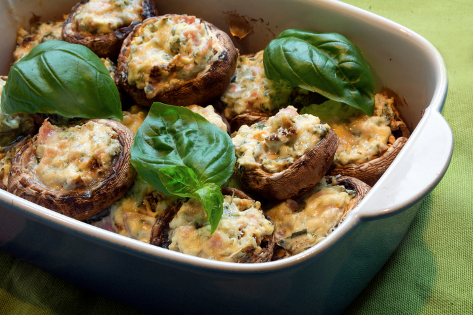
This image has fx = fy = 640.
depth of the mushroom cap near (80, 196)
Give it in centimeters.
It's 26.4 cm away.
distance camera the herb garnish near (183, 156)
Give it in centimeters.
Roughly 25.8 cm.
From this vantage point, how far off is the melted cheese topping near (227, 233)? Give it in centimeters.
Approximately 24.5 cm.
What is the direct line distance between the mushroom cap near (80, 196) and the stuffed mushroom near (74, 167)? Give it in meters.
Roughly 0.013 m in a straight line.
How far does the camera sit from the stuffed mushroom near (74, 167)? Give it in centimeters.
It's about 26.9 cm away.
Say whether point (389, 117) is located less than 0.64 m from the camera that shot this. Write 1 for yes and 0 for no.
1
